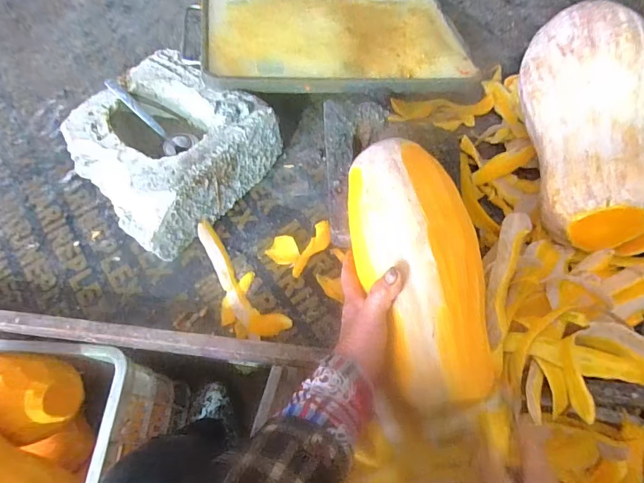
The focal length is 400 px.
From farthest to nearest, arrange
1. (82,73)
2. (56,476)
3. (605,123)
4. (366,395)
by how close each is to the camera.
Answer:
1. (82,73)
2. (56,476)
3. (605,123)
4. (366,395)

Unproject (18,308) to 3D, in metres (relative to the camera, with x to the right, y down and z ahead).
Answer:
(-0.433, 0.097, 0.589)

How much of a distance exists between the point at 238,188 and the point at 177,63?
0.226 m

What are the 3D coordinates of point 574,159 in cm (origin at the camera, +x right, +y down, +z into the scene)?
(30.9, -10.0, 48.2)

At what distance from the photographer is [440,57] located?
0.696 m

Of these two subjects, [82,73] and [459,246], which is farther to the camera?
[82,73]

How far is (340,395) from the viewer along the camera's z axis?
0.362 m

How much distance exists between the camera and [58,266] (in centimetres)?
61.3

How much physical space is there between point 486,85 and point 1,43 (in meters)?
1.025

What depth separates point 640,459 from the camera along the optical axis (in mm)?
469

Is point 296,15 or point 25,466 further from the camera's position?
point 296,15

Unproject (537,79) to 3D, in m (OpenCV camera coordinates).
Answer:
(0.300, -0.224, 0.557)

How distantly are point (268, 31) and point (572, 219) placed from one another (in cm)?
56.0

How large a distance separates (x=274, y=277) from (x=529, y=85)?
454 millimetres

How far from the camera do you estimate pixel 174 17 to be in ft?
3.017

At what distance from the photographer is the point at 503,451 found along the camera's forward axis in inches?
13.10

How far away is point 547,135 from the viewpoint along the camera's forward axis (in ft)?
1.776

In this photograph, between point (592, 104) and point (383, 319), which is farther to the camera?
point (592, 104)

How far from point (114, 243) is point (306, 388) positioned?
0.412m

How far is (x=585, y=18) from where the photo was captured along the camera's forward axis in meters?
0.532

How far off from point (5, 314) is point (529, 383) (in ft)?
2.144

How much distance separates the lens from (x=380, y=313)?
390 mm

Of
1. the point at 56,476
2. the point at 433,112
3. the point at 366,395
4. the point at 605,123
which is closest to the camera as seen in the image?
the point at 366,395
